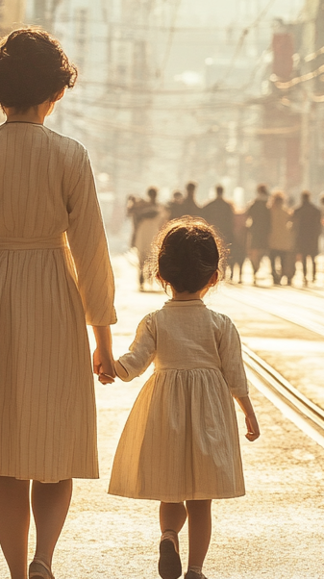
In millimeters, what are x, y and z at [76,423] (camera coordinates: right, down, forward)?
(-260, 406, 5445)

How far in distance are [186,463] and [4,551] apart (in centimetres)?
74

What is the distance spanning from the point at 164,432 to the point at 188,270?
1.85 ft

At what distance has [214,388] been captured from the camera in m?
6.07

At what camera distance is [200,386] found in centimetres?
604

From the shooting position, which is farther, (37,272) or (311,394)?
(311,394)

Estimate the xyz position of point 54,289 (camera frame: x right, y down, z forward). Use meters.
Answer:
(-0.33, 0.00, 5.48)

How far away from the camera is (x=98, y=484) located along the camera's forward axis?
876 centimetres

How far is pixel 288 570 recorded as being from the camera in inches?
256

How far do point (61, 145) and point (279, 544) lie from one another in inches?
87.6

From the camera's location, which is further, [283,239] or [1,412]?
[283,239]

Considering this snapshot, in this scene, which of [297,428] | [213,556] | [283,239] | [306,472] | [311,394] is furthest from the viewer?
[283,239]

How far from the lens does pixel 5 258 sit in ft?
18.1

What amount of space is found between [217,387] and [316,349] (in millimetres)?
10859

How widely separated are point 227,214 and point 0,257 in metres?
28.3

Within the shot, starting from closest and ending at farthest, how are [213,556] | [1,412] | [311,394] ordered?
[1,412]
[213,556]
[311,394]

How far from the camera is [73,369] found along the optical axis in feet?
17.9

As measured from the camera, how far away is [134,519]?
25.2 feet

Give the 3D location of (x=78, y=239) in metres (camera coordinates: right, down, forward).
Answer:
(-0.26, -0.15, 5.52)

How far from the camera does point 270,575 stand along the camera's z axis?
253 inches

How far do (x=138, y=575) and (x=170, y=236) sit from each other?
1237mm

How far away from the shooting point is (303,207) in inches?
1372

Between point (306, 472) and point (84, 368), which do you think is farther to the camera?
point (306, 472)
